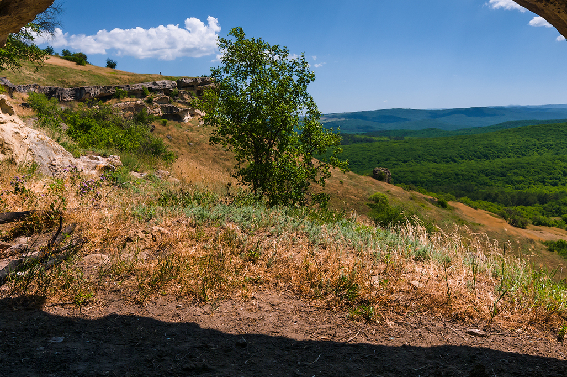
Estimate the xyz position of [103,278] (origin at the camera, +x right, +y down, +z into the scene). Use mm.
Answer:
(-2180, 1082, 4863)

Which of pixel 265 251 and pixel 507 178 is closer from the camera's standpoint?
pixel 265 251

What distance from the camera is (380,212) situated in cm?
2729

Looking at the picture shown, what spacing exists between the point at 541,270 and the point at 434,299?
1.65m

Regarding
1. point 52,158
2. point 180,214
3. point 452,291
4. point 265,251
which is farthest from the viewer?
point 52,158

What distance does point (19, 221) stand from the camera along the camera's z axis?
245 inches

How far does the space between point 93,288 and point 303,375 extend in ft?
8.88

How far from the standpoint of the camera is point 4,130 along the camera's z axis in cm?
844

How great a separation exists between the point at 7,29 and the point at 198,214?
12.9 feet

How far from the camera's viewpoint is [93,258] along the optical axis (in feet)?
17.7

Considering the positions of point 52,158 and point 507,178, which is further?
point 507,178

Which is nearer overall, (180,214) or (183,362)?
(183,362)

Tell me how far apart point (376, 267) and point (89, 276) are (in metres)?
3.64

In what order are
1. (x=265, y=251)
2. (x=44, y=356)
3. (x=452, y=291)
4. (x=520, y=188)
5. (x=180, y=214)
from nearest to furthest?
(x=44, y=356)
(x=452, y=291)
(x=265, y=251)
(x=180, y=214)
(x=520, y=188)

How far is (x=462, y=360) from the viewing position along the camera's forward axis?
363cm

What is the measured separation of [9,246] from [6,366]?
319 cm

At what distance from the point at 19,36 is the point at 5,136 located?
464 inches

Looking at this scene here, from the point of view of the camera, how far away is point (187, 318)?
14.0ft

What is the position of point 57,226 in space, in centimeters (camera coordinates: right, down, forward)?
(-353, 58, 618)

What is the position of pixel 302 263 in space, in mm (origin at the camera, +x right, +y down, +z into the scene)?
(247, 998, 5496)

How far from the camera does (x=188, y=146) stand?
1263 inches

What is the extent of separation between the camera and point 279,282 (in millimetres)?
5178

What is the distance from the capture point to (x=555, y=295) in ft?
15.6
